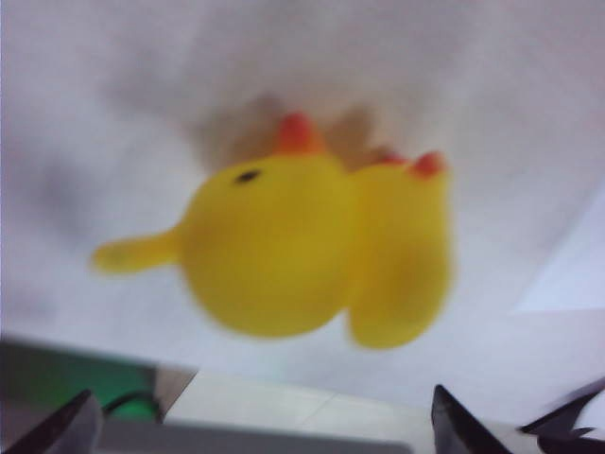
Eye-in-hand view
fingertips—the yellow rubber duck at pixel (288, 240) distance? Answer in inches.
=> Around 1.6 inches to the yellow rubber duck at pixel (288, 240).
